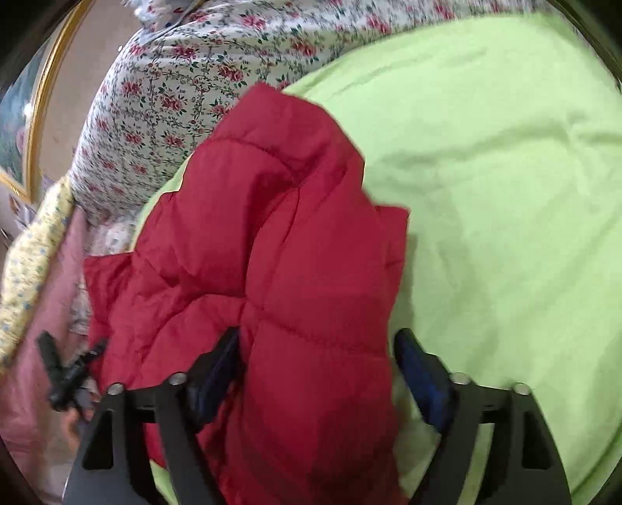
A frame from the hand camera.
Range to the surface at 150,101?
Somewhere near 32.4 cm.
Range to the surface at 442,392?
Somewhere near 6.4 cm.
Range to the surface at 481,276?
Somewhere near 11.6 cm.
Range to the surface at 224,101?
Somewhere near 37.7 cm.
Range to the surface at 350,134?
Somewhere near 24.1 cm.
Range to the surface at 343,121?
Somewhere near 25.6 cm.
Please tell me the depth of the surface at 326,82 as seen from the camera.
Approximately 31.6 cm.
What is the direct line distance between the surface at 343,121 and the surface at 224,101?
Around 29.7 cm, point to point.
